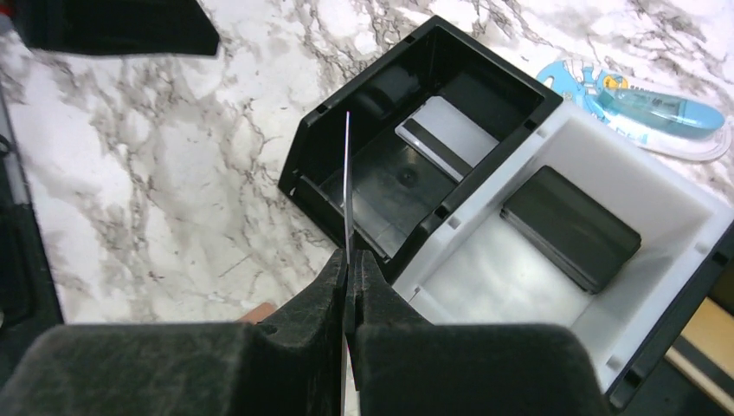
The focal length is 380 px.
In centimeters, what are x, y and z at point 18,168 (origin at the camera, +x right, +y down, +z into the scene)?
(-33.6, -4.0, 35.5)

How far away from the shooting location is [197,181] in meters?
0.339

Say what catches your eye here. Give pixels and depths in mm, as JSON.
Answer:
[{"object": "dark card", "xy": [571, 227], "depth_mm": 281}, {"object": "blue tape dispenser", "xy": [662, 108], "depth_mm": 318}, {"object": "silvery card", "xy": [446, 132], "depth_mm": 333}]

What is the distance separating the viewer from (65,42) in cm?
14.4

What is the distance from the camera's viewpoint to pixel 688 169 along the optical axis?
31.6 centimetres

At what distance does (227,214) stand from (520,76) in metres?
0.258

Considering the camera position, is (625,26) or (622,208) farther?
(625,26)

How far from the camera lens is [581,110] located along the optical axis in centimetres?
25.3

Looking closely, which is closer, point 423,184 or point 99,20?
point 99,20

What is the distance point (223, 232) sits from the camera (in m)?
0.319

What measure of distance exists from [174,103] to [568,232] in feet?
1.240

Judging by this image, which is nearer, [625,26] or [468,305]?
[468,305]

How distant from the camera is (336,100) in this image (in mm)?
265

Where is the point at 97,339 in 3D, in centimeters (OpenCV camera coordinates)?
(-2.4, 1.1, 3.3)

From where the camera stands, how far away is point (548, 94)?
25.9 centimetres

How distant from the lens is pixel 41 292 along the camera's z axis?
0.306 metres

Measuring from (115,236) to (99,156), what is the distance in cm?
8.9

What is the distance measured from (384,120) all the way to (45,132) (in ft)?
1.114
